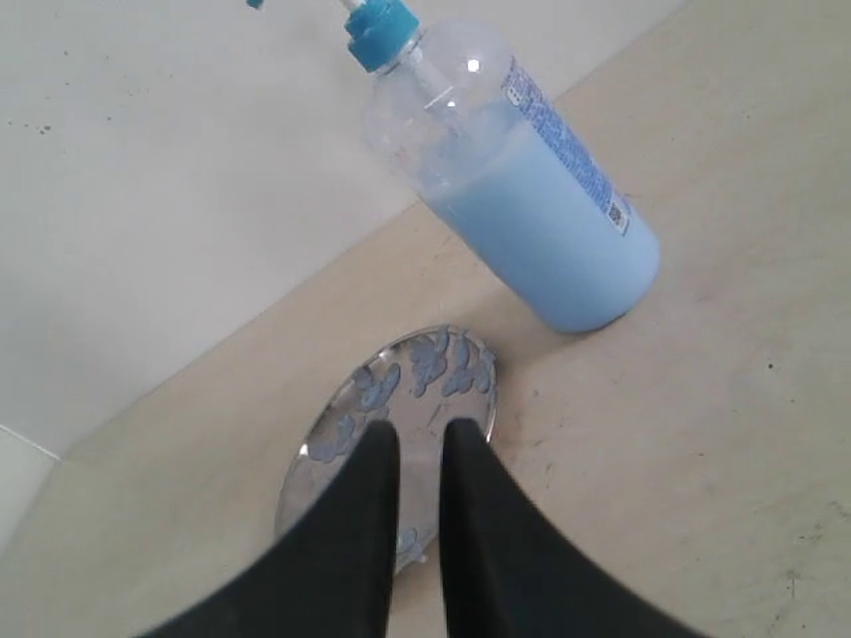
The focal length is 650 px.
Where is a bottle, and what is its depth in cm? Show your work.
Position in the image: (462, 122)
Opposite edges: (430, 208), (545, 98)
Size in the image = √((545 − 430)² + (208 − 98)²) = 159 px
True size ≈ 8.3 cm
Depth = focal length × true size / size in the image = 650 × 8.3 / 159 = 33.9 cm
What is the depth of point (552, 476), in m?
0.35
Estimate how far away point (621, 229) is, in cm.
37.2
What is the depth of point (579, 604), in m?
0.07
